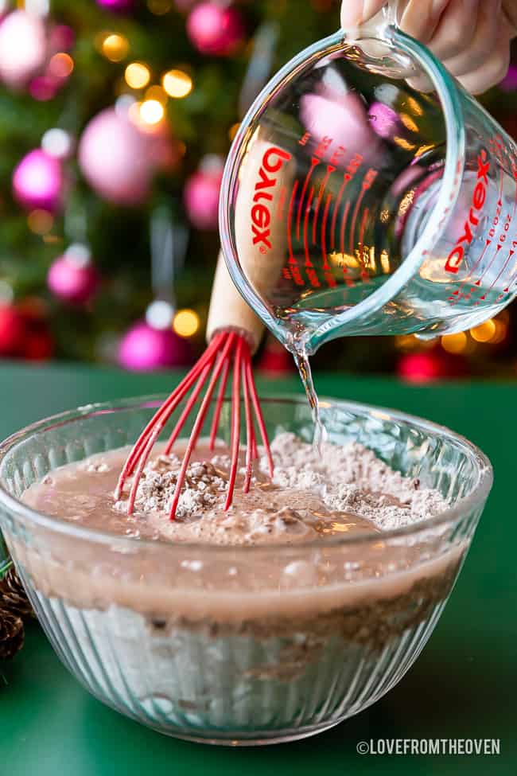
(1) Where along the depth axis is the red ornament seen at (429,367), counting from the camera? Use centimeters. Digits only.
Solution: 136.4
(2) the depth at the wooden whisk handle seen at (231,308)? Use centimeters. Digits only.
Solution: 65.6
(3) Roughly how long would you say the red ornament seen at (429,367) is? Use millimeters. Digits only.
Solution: 66
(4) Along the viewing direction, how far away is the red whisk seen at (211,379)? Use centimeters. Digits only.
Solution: 65.7
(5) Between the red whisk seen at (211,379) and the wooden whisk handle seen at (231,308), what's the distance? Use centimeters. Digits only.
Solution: 3.4
